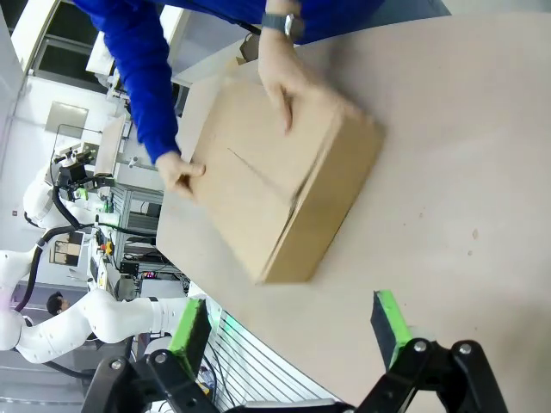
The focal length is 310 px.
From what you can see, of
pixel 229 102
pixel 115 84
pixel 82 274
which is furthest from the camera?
pixel 115 84

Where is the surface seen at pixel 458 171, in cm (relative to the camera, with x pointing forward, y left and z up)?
(32.9, -22.0, 5.1)

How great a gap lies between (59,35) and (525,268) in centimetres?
679.4

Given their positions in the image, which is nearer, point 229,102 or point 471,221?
point 471,221

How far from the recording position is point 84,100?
481.7 centimetres

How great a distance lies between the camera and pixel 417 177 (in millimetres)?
373

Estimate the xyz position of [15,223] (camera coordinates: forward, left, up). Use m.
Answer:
(4.238, 4.740, -0.175)

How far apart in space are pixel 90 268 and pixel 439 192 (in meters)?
2.999

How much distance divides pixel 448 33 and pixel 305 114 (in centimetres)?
24.9

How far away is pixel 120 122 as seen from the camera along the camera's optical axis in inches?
79.32

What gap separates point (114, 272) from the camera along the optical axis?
2.193 metres

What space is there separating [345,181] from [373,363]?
255 mm

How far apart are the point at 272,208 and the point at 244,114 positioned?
19.9 cm

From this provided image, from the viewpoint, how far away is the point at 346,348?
1.367ft

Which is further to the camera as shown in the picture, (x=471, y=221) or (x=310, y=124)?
(x=310, y=124)

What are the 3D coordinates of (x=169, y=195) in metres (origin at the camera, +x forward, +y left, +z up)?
(1.003, 0.358, 0.060)

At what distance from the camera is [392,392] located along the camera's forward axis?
7.7 centimetres

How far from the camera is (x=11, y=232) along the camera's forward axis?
420.1 cm

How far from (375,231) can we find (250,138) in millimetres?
245

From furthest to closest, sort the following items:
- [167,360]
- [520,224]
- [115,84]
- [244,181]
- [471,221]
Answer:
1. [115,84]
2. [244,181]
3. [471,221]
4. [520,224]
5. [167,360]

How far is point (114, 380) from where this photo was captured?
0.080m

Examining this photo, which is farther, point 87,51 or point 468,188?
point 87,51

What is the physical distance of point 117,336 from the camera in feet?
2.274
